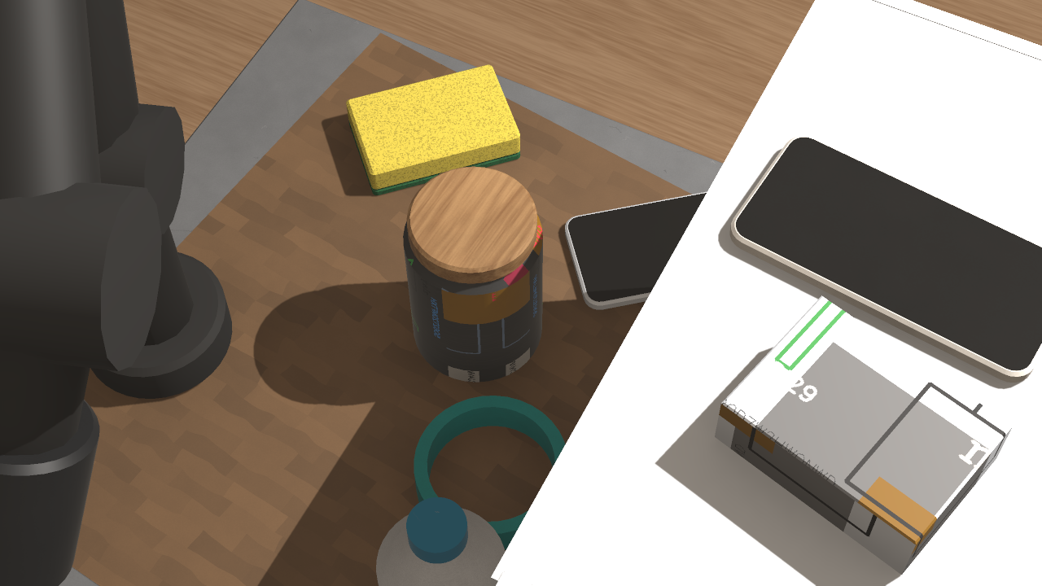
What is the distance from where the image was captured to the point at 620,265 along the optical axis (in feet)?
3.538

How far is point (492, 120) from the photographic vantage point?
3.682 ft

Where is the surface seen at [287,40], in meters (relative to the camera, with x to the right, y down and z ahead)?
(-0.168, -0.183, 1.197)

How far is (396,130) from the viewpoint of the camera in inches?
44.01

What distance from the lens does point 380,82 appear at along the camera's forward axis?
1.175 metres

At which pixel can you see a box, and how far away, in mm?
[861,433], 662 mm

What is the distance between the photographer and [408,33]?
7.458ft

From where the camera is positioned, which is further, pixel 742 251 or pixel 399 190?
pixel 399 190

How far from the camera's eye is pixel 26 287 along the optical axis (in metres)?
0.605

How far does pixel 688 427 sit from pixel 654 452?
0.061ft

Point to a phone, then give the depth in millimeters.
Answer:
(899, 255), 735 millimeters

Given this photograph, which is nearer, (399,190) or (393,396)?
(393,396)

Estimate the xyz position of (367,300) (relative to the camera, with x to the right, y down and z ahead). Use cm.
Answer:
(-9.9, 0.5, 107.5)

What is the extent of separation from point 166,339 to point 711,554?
1.524 ft

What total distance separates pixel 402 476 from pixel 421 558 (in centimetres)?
19.0

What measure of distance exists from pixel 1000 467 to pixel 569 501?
179mm

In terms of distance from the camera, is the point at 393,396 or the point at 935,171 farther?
the point at 393,396

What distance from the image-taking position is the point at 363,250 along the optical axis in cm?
109.6

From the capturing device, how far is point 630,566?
66.4 cm
